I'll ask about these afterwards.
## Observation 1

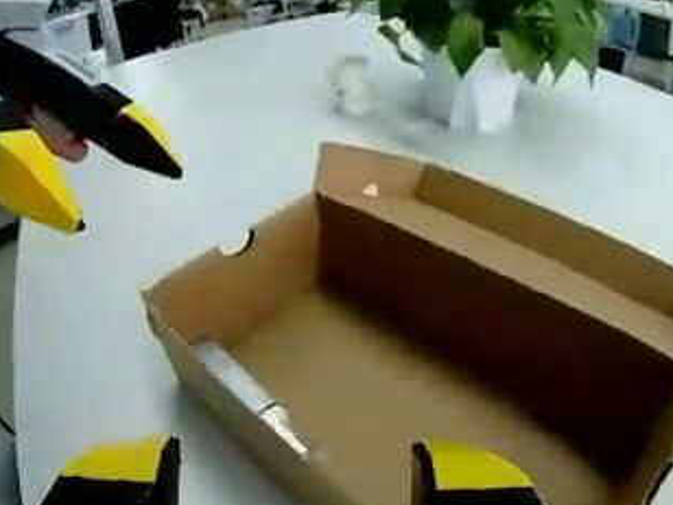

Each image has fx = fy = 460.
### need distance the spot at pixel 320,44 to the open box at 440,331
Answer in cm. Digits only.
106.2

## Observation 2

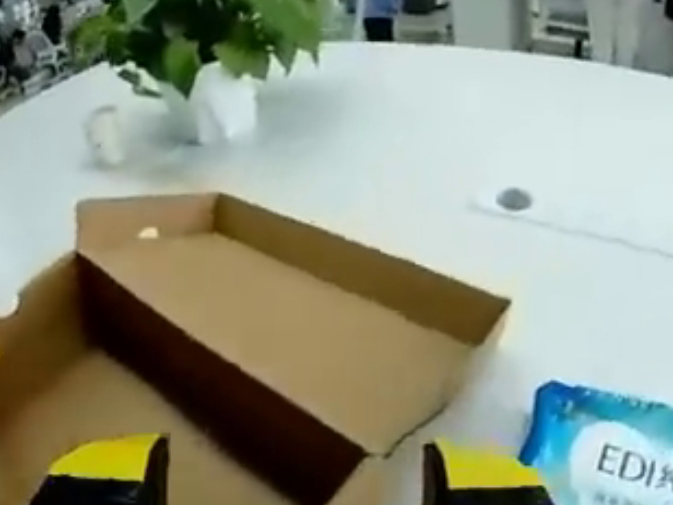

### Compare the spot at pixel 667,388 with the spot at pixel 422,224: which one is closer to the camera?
spot at pixel 667,388

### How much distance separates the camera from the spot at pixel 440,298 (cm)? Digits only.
32.1

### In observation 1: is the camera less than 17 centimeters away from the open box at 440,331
No

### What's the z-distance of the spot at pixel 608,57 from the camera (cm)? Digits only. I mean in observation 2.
225.4

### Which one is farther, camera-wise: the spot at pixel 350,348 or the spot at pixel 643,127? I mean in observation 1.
spot at pixel 643,127

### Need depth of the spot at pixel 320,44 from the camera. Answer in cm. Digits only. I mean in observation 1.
117.5

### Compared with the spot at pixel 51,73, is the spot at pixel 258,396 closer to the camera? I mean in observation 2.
Yes

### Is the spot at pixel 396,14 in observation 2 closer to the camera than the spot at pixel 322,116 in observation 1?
No

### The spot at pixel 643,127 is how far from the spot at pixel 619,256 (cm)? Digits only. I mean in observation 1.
46.1

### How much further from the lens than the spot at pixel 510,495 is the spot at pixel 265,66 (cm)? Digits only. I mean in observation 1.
94.2

